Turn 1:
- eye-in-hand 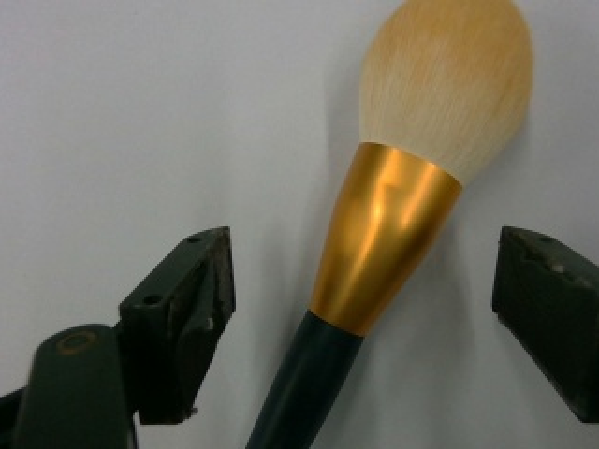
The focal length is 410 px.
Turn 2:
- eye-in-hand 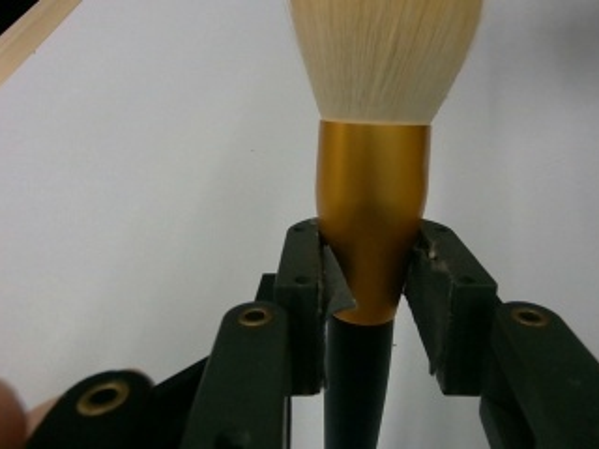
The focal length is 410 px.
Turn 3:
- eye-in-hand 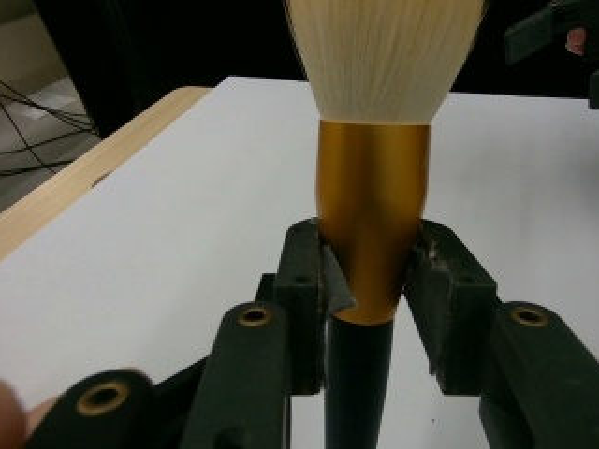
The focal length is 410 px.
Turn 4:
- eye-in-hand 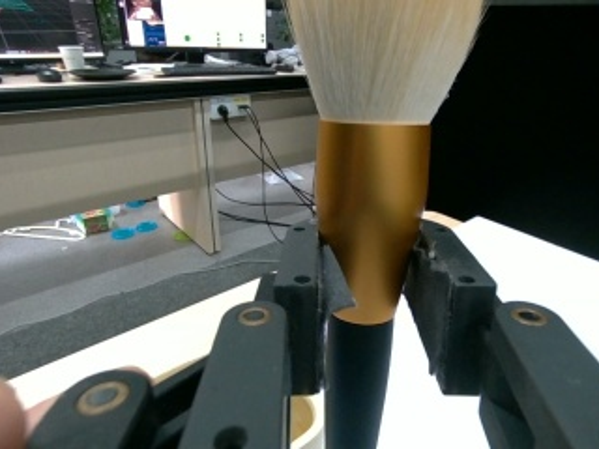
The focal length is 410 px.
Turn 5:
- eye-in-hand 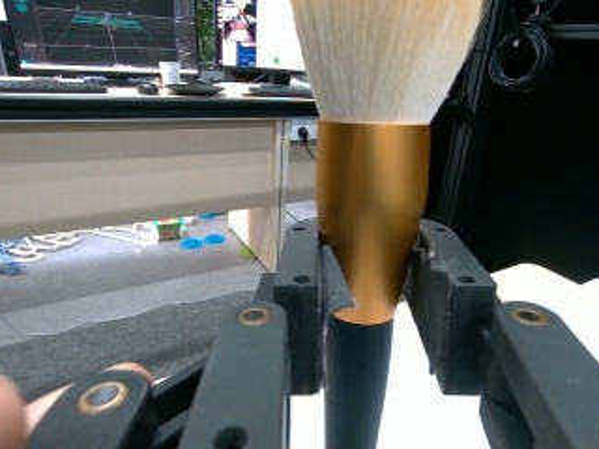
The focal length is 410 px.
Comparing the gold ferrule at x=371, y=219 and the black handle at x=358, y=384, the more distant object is the black handle.
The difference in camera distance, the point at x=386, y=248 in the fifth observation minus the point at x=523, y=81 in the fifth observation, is -953 millimetres.
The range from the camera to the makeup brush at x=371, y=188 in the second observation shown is 80 millimetres.
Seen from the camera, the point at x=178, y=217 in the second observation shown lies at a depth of 264 millimetres.
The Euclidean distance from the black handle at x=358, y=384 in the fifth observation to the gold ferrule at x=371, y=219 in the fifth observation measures 52 millimetres.
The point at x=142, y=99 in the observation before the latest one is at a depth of 985 millimetres.
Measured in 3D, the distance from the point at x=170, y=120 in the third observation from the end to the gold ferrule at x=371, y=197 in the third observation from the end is 536 millimetres.
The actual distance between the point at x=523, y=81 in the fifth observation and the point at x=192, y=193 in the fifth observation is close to 1148 millimetres.
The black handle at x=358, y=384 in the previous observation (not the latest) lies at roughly 110 millimetres from the camera.
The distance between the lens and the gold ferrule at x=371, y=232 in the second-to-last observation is 92 millimetres.
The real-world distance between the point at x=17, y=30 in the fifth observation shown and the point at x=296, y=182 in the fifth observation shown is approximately 1305 millimetres.
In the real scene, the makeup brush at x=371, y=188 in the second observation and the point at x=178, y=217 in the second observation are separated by 205 millimetres, point to point.
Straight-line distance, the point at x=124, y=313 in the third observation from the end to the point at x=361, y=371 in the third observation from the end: 256 millimetres.
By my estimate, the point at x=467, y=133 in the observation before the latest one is 1183 millimetres from the camera.
